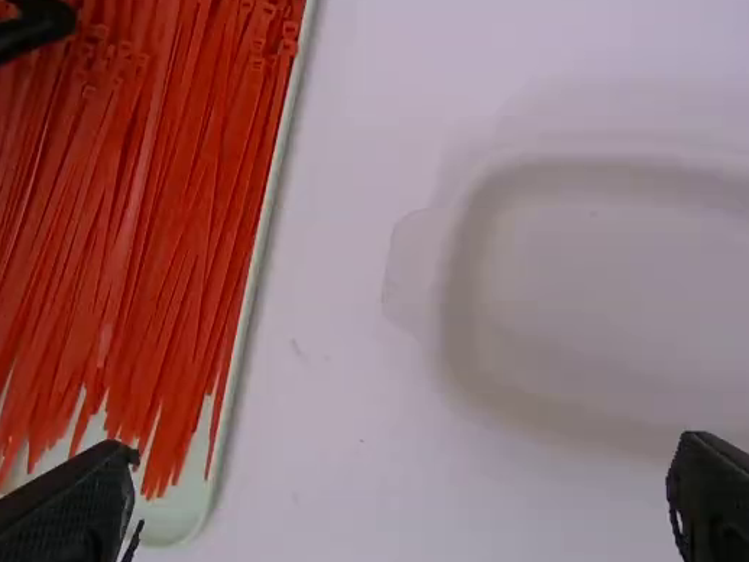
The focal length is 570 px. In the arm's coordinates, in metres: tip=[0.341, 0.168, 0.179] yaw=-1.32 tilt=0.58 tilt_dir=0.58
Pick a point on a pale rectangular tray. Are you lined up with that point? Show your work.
Pale rectangular tray: at (175, 517)
Where the gripper would land: (489, 362)
Gap right in the picture: about -0.185 m
Gap up in the picture: about -0.092 m
Picture right, in the arm's axes = (cos(yaw), sin(yaw)) = (cos(-1.32), sin(-1.32)) = (0.248, -0.969)
Picture up, in the arm's axes = (-sin(yaw), cos(yaw)) = (0.969, 0.248)
Move = gap right * picture right + gap up * picture up = -0.185 * (0.248, -0.969) + (-0.092) * (0.969, 0.248) = (-0.135, 0.156) m
New position = tip + move = (0.341, 0.168) + (-0.135, 0.156) = (0.206, 0.324) m
Distance to move = sqrt((-0.135)^2 + 0.156^2) = 0.206 m
Lined up (within 0.02 m)? 0.206 >= 0.02, so no
